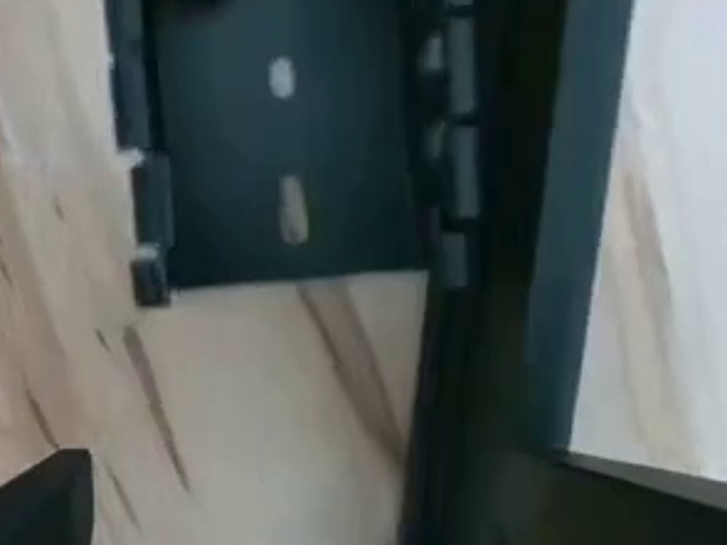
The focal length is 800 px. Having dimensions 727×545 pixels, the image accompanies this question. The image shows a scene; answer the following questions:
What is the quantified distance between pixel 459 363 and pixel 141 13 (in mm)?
87

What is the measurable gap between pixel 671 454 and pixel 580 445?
0.018m

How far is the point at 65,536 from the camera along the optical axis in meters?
0.084

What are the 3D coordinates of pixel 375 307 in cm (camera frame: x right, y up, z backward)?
(0.2, -0.7, -16.2)

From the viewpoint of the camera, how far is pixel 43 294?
152mm

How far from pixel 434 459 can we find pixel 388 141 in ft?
0.204

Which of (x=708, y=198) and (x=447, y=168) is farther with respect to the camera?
(x=708, y=198)

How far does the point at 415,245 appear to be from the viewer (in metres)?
0.161

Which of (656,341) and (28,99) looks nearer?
(28,99)

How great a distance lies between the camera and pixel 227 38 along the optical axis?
6.07 inches

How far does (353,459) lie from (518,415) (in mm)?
50

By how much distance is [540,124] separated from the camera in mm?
122

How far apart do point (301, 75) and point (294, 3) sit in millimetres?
13

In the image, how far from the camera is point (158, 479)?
15.7 centimetres

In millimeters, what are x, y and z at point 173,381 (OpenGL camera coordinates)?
(-38, -22, -157)

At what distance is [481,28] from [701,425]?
9.3cm

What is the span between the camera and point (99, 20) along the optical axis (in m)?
0.151

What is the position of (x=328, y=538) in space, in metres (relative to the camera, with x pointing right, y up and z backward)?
(-0.007, -0.055, -0.163)

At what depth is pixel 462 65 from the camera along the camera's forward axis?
0.454 feet

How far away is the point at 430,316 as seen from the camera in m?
0.162

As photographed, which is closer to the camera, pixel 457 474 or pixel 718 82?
pixel 457 474
